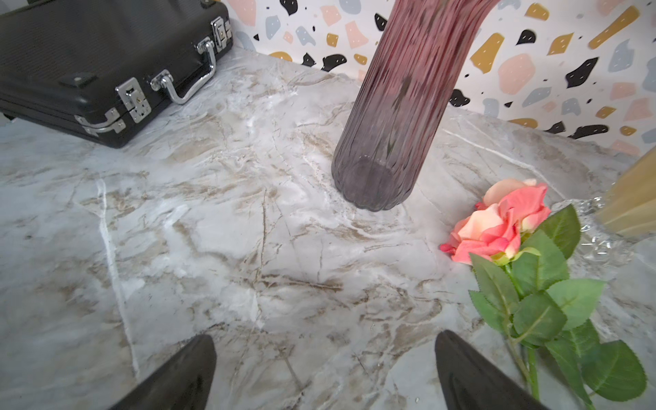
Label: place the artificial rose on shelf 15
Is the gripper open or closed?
It is open.

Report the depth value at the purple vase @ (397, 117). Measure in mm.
198 mm

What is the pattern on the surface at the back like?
It has a terrazzo-like pattern of scattered colored chips on a white background.

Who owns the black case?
I can't tell from the photo who owns the black case.

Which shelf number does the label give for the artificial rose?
The label says shelf 15.

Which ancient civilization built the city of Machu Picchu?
Machu Picchu was built by the Inca civilization.

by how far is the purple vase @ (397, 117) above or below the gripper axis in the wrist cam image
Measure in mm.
Up by 68 mm

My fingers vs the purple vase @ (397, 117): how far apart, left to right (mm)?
Right by 63 mm

